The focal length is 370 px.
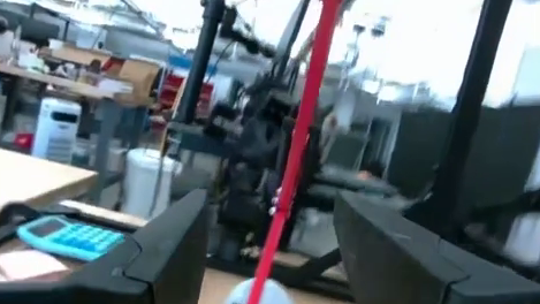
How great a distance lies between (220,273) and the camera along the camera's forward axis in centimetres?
70.1

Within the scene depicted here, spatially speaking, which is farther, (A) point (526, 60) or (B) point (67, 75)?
(A) point (526, 60)

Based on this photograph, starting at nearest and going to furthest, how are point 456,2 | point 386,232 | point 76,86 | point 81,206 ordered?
point 386,232 → point 81,206 → point 76,86 → point 456,2

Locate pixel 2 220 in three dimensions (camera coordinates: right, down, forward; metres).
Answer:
(-0.494, 0.127, 0.648)

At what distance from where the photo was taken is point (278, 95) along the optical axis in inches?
24.24

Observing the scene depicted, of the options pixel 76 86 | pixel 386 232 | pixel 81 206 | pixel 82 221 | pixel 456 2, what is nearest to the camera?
pixel 386 232

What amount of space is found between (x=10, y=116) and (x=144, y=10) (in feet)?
5.87

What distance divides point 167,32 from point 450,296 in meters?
4.34

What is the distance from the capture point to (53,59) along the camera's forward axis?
9.296ft

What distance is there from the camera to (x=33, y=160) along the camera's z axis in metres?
1.10

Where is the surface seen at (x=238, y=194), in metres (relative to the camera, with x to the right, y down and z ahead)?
(-0.059, 0.077, 0.689)

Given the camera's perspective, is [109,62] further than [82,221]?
Yes

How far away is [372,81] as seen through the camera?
4057 mm

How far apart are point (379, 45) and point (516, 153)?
194.9 centimetres

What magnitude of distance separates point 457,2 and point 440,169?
3.81 metres

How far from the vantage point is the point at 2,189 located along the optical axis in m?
0.80

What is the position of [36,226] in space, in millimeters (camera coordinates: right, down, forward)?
(-406, 129, 615)

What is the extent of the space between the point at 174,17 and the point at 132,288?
4.38 m

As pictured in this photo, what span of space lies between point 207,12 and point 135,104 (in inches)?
84.02

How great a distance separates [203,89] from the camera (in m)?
1.11

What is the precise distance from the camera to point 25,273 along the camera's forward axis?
50.6cm

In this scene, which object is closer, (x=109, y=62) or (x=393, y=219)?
(x=393, y=219)

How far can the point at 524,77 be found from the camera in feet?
10.53
